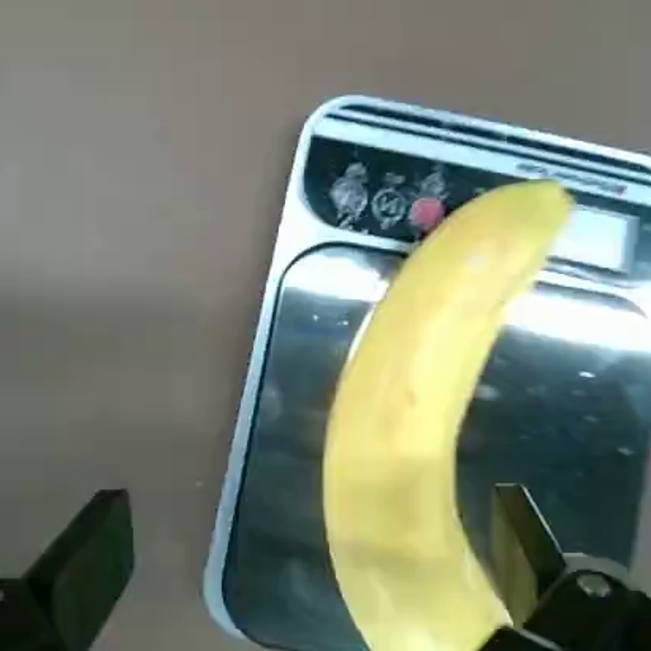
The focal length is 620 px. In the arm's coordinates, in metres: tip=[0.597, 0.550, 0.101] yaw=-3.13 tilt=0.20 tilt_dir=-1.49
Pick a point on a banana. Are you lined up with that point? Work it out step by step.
Banana: at (418, 399)
Where the gripper would land: (325, 460)
Gap right in the image ≈ 0.028 m
Gap up in the image ≈ 0.019 m
Image right, in the arm's axes = (cos(yaw), sin(yaw)) = (cos(-3.13), sin(-3.13)) = (-1.000, -0.012)
Image up, in the arm's axes = (-sin(yaw), cos(yaw)) = (0.012, -1.000)
Move = gap right · image right + gap up · image up = 0.028 · (-1.000, -0.012) + 0.019 · (0.012, -1.000) = (-0.028, -0.019) m
Target = tip + move = (0.597, 0.550) + (-0.028, -0.019) = (0.569, 0.531) m
Length of the move = √((-0.028)² + (-0.019)²) = 0.034 m
Lined up (within 0.02 m)? 0.034 ≥ 0.02, so no
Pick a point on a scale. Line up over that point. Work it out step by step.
Scale: at (315, 371)
Where the gripper would land: (325, 460)
Gap right in the image ≈ -0.006 m
Gap up in the image ≈ 0.025 m
Image right, in the arm's axes = (cos(yaw), sin(yaw)) = (cos(-3.13), sin(-3.13)) = (-1.000, -0.012)
Image up, in the arm's axes = (-sin(yaw), cos(yaw)) = (0.012, -1.000)
Move = gap right · image right + gap up · image up = -0.006 · (-1.000, -0.012) + 0.025 · (0.012, -1.000) = (0.006, -0.025) m
Target = tip + move = (0.597, 0.550) + (0.006, -0.025) = (0.603, 0.525) m
Length of the move = √(0.006² + (-0.025)²) = 0.026 m
Lined up before moving (within 0.02 m)? 0.026 ≥ 0.02, so no
